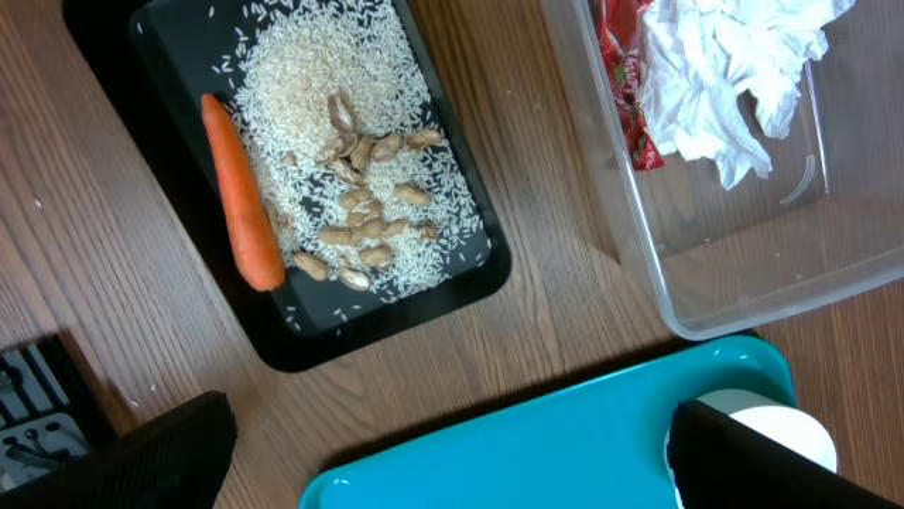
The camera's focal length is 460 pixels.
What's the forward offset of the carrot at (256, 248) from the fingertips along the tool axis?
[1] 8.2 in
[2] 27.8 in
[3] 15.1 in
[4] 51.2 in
1

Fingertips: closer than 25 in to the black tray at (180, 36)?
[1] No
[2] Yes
2

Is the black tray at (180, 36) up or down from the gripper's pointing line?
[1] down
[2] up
2

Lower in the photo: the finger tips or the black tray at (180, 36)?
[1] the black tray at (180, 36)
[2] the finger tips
2

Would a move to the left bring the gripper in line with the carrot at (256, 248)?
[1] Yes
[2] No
1

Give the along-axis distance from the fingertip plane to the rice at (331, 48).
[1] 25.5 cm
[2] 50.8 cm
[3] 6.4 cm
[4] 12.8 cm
1

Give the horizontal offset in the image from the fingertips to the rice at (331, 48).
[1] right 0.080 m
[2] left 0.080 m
2

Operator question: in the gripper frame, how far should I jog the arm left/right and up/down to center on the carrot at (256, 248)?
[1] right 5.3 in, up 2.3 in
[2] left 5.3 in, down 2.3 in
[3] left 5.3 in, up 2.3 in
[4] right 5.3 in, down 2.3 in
2

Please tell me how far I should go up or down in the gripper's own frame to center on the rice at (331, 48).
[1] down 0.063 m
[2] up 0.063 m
2

